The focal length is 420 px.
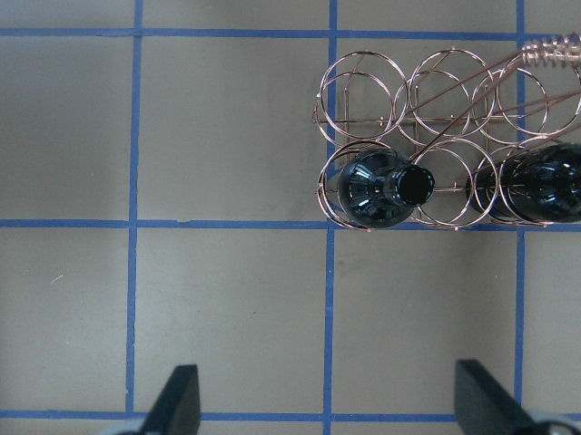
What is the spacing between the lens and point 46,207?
0.519 m

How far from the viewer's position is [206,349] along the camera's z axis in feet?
1.708

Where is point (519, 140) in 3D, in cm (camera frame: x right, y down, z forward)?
(28.2, -9.4, 52.7)

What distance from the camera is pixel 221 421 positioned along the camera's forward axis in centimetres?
52.1

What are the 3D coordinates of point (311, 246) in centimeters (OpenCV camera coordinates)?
(2.0, 4.0, 52.2)

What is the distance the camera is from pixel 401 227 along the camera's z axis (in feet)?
1.716

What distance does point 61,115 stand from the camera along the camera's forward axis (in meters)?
0.519

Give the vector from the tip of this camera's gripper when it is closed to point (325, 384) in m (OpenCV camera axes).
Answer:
(0.026, 0.152, 0.362)

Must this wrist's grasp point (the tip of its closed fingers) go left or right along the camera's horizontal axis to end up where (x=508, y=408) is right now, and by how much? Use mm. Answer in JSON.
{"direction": "right", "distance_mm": 47}

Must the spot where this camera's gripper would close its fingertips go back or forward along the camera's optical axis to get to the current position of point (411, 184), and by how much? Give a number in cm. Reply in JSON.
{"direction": "forward", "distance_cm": 10.8}

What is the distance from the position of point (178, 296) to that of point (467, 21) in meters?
0.500

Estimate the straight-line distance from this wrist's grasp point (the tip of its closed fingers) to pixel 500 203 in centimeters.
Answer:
34.2

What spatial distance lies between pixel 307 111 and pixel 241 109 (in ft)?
0.267

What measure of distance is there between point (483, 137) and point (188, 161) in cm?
36.9

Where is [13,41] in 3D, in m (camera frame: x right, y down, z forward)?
(-0.352, -0.217, 0.518)

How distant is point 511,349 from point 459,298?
92 mm

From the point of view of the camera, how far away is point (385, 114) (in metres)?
0.525

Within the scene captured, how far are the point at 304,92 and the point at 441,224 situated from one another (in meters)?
0.230

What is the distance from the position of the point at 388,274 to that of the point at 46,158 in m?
0.449

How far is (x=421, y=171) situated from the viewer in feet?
0.877

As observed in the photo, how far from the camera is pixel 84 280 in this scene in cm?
51.9

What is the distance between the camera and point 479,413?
4.95 inches
